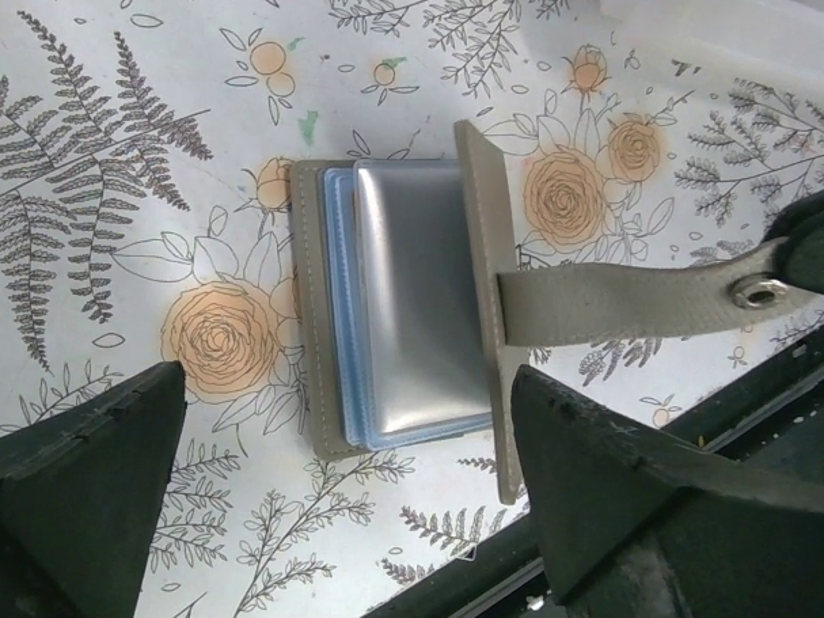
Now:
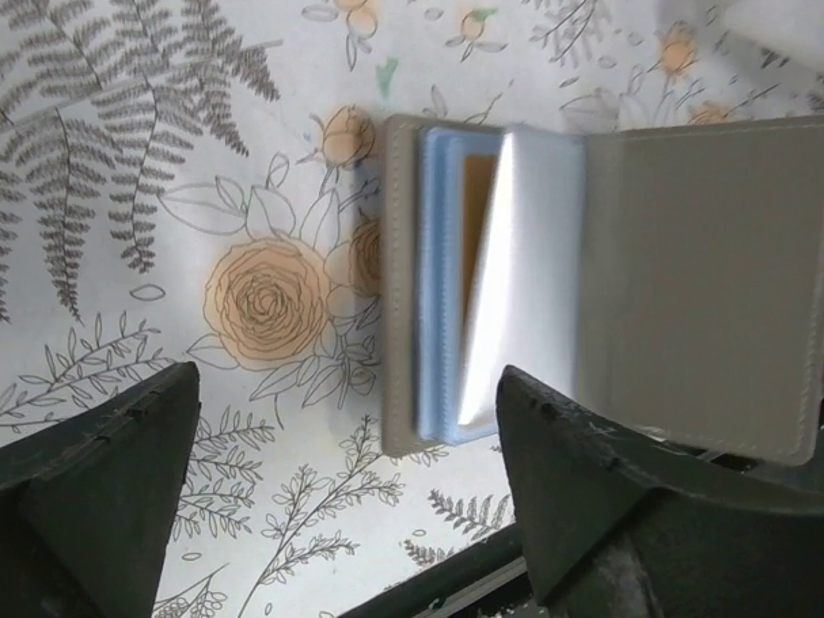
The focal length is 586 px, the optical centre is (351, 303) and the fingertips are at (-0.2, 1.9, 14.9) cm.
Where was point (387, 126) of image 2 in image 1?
[295, 171]
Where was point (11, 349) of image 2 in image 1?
out of view
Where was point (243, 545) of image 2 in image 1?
[220, 573]
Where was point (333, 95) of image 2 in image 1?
[261, 149]
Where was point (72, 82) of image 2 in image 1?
[28, 164]
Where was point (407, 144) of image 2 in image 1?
[312, 184]
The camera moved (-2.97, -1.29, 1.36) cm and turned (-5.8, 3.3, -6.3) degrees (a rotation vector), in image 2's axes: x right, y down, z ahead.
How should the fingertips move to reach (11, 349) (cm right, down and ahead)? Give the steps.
In image 1: out of view, so can't triangulate
Estimated depth ≈ 15.8 cm
Right of the camera = (x - centre x) · depth / focal length = (11 - 351) · 15.8 / 586 = -9.2 cm
Down from the camera = (y - centre y) · depth / focal length = (349 - 303) · 15.8 / 586 = 1.2 cm
Offset = (right, down, depth) - fingertips = (-9.2, 1.2, 15.8) - (-0.2, 1.9, 14.9) = (-9.0, -0.7, 0.9) cm
Between the fingers? no
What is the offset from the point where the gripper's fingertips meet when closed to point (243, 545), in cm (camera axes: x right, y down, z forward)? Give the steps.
In image 1: (220, 573)
Lens distortion: small
Corrected for the turn = (220, 573) rotated by (5.8, -3.3, 6.3) degrees = (165, 491)
Disparity in x = 165 - 243 = -78 px
Pixels from centre = 165 - 351 = -186 px
Depth = (focal length · move right - pixels from centre · move ahead) / disparity = (586 · (-2.97) - (-186) · 1.36) / (-78) = (-1740.42 - (-252.96)) / (-78) = -1487.46 / (-78) = 19.1 cm
Right of the camera = (x - centre x) · depth / focal length = (243 - 351) · 19.1 / 586 = -3.5 cm
Down from the camera = (y - centre y) · depth / focal length = (545 - 303) · 19.1 / 586 = 7.9 cm
Offset = (right, down, depth) - fingertips = (-3.5, 7.9, 19.1) - (-0.2, 1.9, 14.9) = (-3.3, 6.0, 4.2) cm
Between the fingers? no
